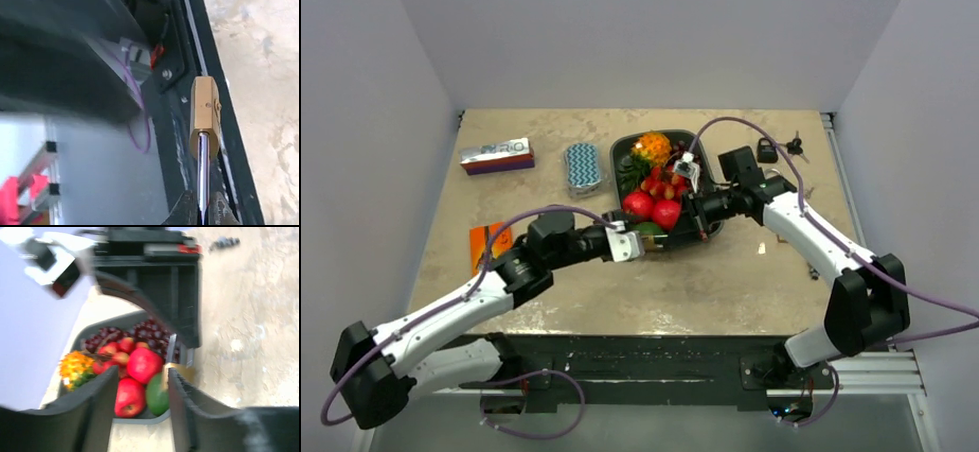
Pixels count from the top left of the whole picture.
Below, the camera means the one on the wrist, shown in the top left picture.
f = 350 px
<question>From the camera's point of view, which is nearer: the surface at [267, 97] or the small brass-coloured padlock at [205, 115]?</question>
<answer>The small brass-coloured padlock at [205, 115].</answer>
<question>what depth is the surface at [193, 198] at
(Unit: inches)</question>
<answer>5.0 inches.</answer>
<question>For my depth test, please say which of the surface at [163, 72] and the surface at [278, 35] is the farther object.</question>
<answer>The surface at [163, 72].</answer>
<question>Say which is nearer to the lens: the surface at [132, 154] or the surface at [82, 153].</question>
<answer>The surface at [132, 154].</answer>
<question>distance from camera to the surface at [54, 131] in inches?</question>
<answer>36.5 inches.</answer>
